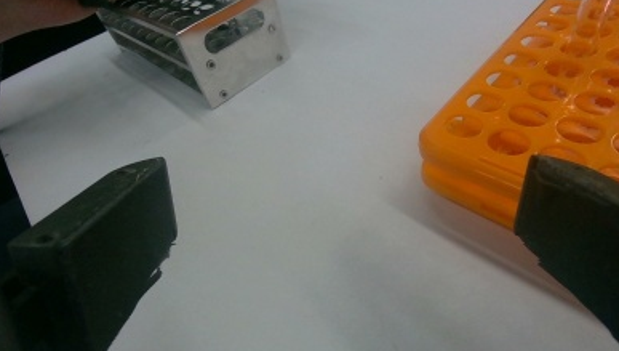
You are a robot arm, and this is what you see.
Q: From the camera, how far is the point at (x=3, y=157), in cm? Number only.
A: 37.2
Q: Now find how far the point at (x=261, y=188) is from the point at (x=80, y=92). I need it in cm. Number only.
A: 30.9
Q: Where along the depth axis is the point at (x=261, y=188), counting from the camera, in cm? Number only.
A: 24.3
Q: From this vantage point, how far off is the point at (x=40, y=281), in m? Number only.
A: 0.056
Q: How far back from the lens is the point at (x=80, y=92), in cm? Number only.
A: 41.2
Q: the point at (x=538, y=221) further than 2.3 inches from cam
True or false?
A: true
